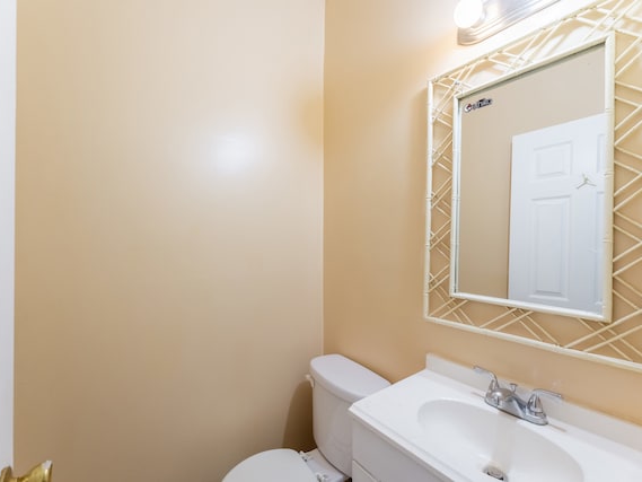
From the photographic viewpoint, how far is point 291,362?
56.7 inches

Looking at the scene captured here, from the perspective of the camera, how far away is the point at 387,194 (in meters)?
1.21

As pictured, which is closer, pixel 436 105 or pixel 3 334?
pixel 3 334

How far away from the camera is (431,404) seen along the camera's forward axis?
0.86 m

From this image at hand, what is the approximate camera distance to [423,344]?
1.07 meters

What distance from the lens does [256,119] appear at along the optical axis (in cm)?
133

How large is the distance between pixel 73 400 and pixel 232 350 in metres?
0.53

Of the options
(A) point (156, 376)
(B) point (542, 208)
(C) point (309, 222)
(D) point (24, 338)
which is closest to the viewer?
(B) point (542, 208)

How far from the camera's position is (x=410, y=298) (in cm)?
112

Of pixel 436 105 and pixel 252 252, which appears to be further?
pixel 252 252

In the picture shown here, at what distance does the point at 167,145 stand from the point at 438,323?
1.19 m

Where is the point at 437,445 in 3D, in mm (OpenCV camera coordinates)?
(271, 474, 682)

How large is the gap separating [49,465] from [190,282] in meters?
0.76

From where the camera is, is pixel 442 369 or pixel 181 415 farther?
pixel 181 415

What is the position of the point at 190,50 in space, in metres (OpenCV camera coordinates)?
(-0.52, -0.76, 1.18)

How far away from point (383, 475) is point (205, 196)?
1.10 m

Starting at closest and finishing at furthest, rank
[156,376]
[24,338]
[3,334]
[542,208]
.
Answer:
[3,334], [542,208], [24,338], [156,376]

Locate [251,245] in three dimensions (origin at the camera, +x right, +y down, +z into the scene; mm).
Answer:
(-310, 20, 1325)

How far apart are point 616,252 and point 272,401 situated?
1.36 meters

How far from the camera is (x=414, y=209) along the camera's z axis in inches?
43.5

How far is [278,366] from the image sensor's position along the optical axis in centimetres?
140

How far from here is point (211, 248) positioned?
123 cm

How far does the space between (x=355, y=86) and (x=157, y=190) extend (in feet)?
3.12
